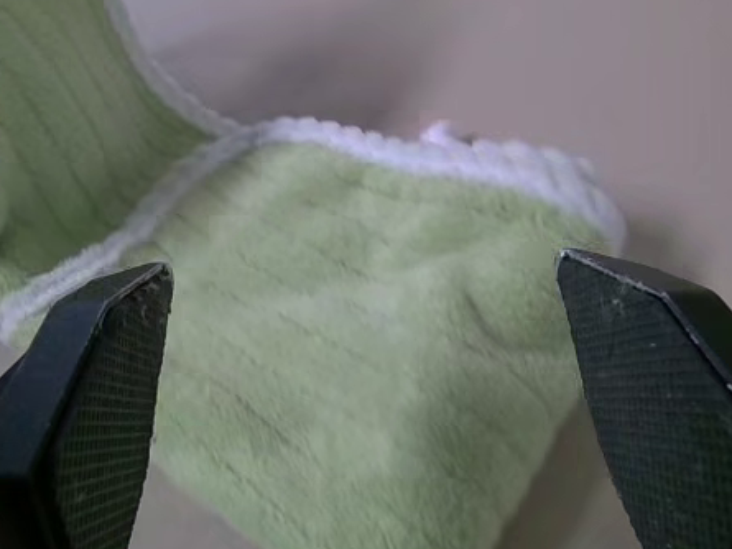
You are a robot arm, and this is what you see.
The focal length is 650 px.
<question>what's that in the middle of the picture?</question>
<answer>it's a soft green cloth with a white stitched edge, like a small towel.</answer>
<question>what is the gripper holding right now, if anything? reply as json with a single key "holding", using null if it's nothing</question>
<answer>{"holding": null}</answer>
<question>Tell me: the surface at x=92, y=198 or the surface at x=94, y=512, which is nearer the camera? Use a full sentence.</question>
<answer>When the surface at x=92, y=198 and the surface at x=94, y=512 are compared by distance to the camera, the closer is the surface at x=94, y=512.</answer>
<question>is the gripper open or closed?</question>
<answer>the gripper is open, with its two fingers wide apart.</answer>
<question>Please tell me the depth of the towel seen at x=333, y=324 as seen from the camera. Tell me briefly.</question>
<answer>The towel seen at x=333, y=324 sits 17 centimeters from the camera.</answer>
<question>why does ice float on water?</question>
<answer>ice floats because water expands as it freezes, making ice less dense than liquid water.</answer>
